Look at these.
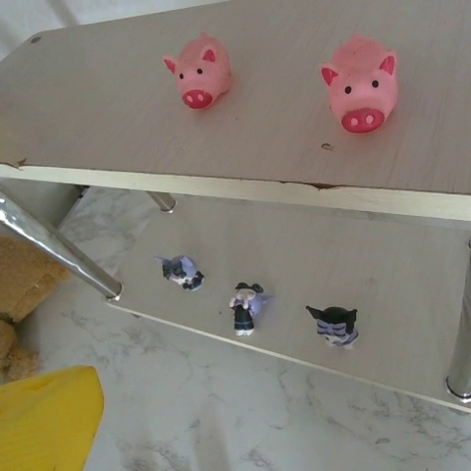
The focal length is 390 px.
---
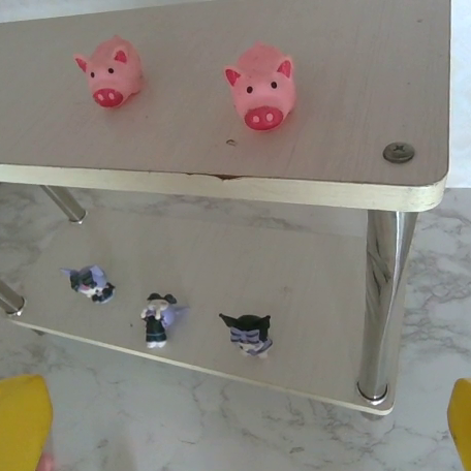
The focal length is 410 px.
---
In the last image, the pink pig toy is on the left.
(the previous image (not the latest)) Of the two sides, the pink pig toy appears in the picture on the right.
